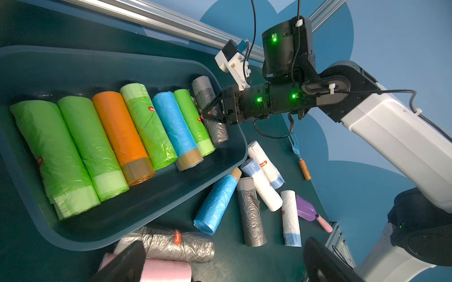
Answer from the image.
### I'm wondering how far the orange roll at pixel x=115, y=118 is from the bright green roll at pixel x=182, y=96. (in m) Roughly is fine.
About 0.13 m, straight-line.

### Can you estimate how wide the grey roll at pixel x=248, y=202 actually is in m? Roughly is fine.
It's about 0.04 m across.

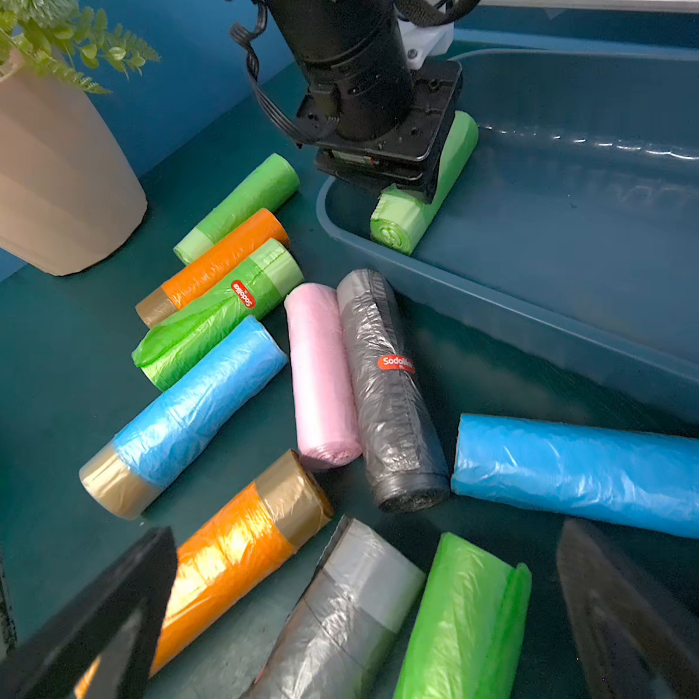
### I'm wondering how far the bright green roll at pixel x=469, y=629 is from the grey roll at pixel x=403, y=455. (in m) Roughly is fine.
About 0.08 m, straight-line.

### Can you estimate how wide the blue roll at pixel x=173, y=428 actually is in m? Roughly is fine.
It's about 0.04 m across.

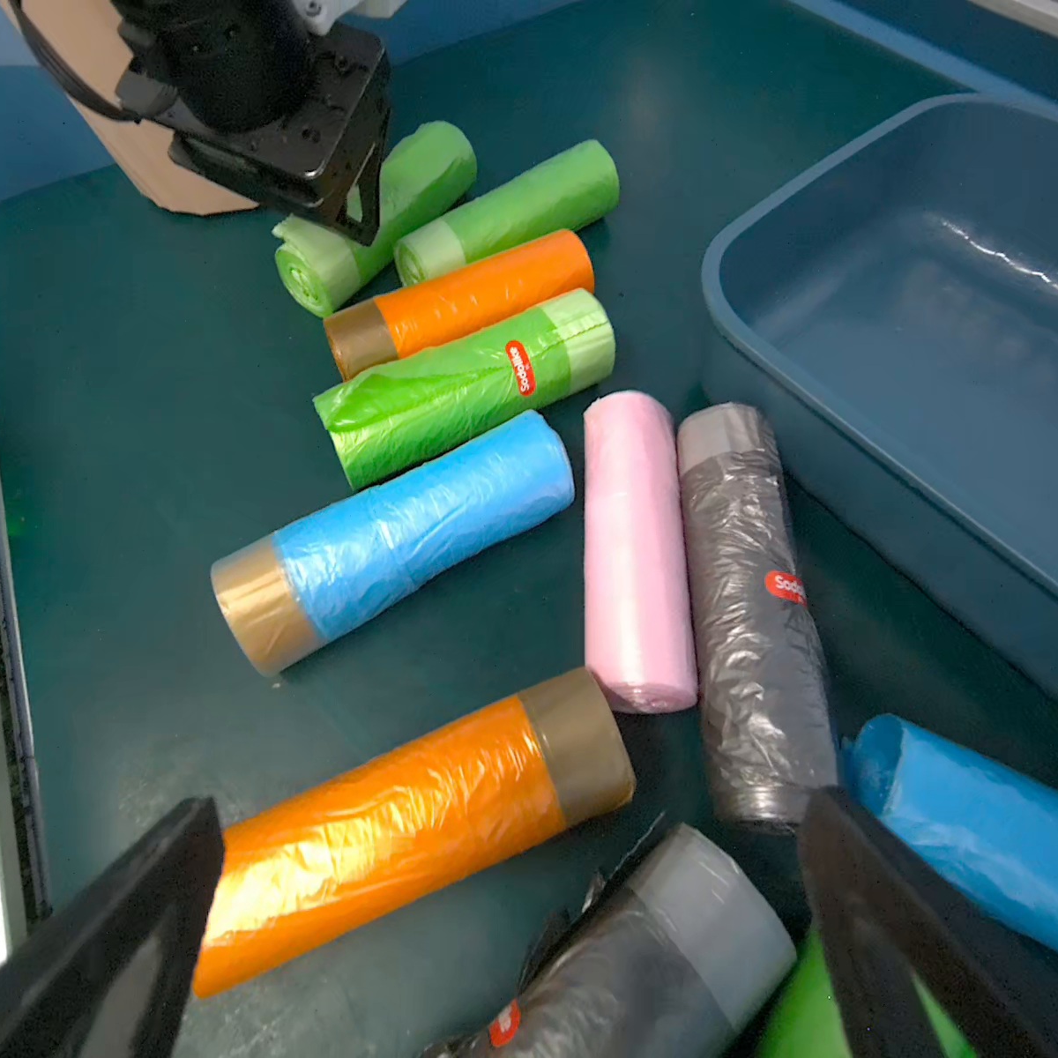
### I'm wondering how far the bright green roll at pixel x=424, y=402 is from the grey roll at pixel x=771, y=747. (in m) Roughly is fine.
About 0.19 m, straight-line.

